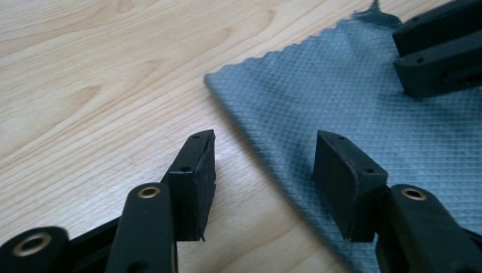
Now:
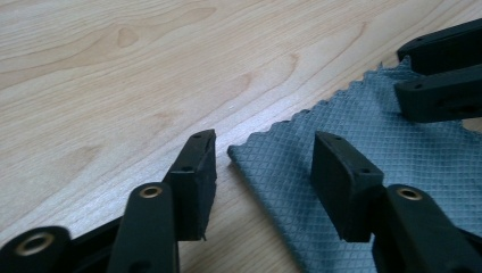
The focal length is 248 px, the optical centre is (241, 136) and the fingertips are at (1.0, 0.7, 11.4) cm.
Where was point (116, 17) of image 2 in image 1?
out of view
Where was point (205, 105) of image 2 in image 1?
[189, 52]
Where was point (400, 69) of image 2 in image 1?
[373, 11]
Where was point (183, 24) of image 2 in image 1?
out of view
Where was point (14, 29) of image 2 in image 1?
[34, 4]
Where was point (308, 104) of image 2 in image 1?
[282, 47]
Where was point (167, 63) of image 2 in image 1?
[158, 22]
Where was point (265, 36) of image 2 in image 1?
out of view
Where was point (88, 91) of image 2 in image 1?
[92, 46]
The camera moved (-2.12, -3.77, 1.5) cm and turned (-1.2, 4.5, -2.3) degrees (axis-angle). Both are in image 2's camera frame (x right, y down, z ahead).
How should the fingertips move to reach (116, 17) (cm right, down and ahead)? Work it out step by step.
In image 1: out of view, so can't triangulate
Depth: about 14.7 cm
Right of the camera: about -7.5 cm
Down from the camera: about -7.2 cm
Offset = (right, down, depth) - fingertips = (-7.5, -7.2, 14.7) - (1.0, 0.7, 11.4) = (-8.5, -7.9, 3.3) cm
Between the fingers? no
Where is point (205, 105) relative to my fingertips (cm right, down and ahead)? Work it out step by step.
In image 1: (189, 52)
Lens distortion: small
Without the rotation = (189, 52) rotated by (1.2, -4.5, 2.3) degrees = (171, 42)
Disparity in y = 42 - 105 = -63 px
Pixels from centre = 42 - 136 = -94 px
Depth = (focal length * move down - pixels from centre * move ahead) / disparity = (248 * (-3.77) - (-94) * 1.5) / (-63) = (-934.96 - (-141)) / (-63) = -793.96 / (-63) = 12.6 cm
Right of the camera = (x - centre x) * depth / focal length = (205 - 241) * 12.6 / 248 = -1.8 cm
Down from the camera = (y - centre y) * depth / focal length = (105 - 136) * 12.6 / 248 = -1.6 cm
Offset = (right, down, depth) - fingertips = (-1.8, -1.6, 12.6) - (1.0, 0.7, 11.4) = (-2.8, -2.3, 1.2) cm
Between the fingers? no
